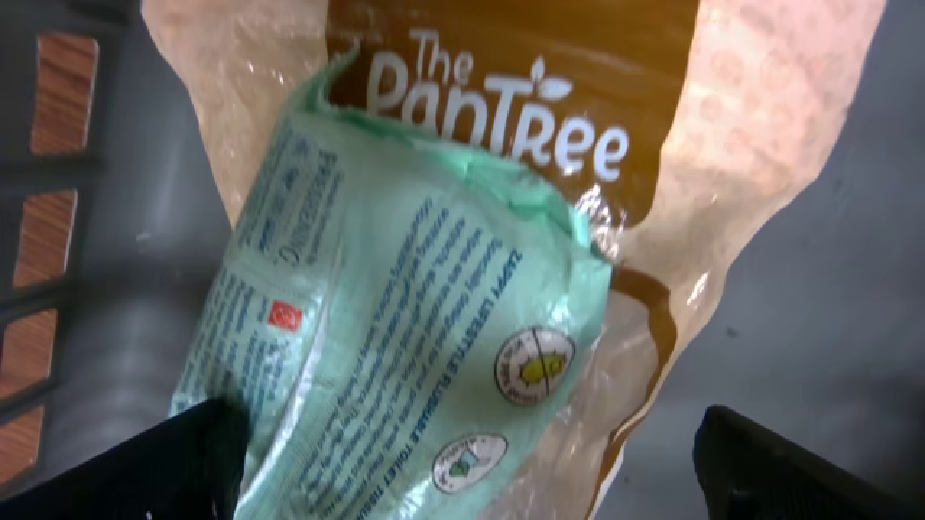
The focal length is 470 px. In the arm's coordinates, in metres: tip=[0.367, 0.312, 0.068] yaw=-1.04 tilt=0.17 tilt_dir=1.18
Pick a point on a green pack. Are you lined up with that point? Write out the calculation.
Green pack: at (399, 330)
Spot straight below the gripper: (459, 426)
Gap right in the image ~ -0.009 m
Gap up in the image ~ 0.026 m
Image right, in the arm's axes = (cos(yaw), sin(yaw)) = (cos(-1.04), sin(-1.04)) = (0.506, -0.862)
Image up, in the arm's axes = (-sin(yaw), cos(yaw)) = (0.862, 0.506)
Move = gap right * image right + gap up * image up = -0.009 * (0.506, -0.862) + 0.026 * (0.862, 0.506) = (0.018, 0.021) m
New position = tip + move = (0.367, 0.312) + (0.018, 0.021) = (0.385, 0.333) m
Distance to move = sqrt(0.018**2 + 0.021**2) = 0.028 m
Lined up (within 0.02 m)? 0.028 >= 0.02, so no
